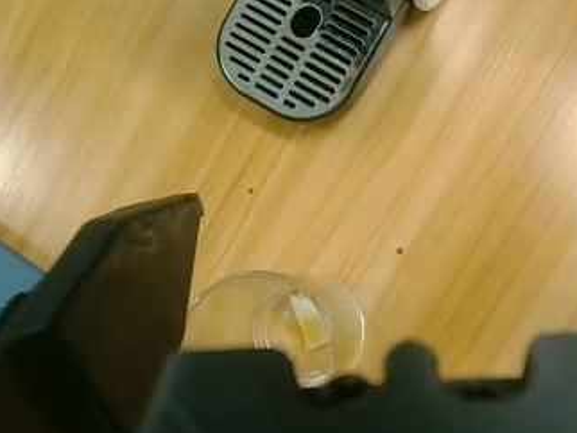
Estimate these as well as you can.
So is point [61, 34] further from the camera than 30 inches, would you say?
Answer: no
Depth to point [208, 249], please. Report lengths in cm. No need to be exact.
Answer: 34 centimetres
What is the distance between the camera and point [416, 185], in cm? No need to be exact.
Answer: 30 centimetres
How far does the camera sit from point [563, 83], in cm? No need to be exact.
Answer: 27 centimetres
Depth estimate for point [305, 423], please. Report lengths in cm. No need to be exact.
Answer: 5 centimetres
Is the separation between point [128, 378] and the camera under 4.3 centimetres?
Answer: no
